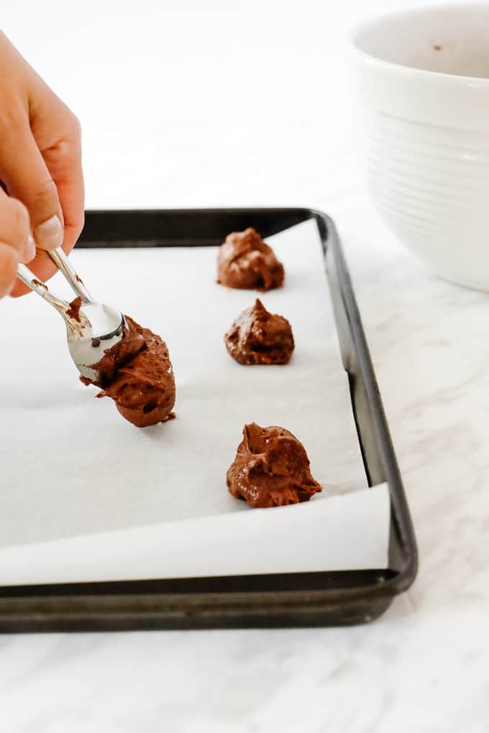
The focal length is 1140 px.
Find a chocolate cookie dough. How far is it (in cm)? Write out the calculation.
Pixel: (138, 376)
Endpoints: (126, 316), (149, 425)
Apparent size = √((149 - 126)² + (425 - 316)²) = 111 px
Actual size ≈ 5.2 cm
Distance = focal length × actual size / apparent size = 1140 × 5.2 / 111 = 53.4 cm
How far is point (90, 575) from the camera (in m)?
0.436
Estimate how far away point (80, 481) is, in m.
0.500
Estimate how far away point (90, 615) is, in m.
0.421
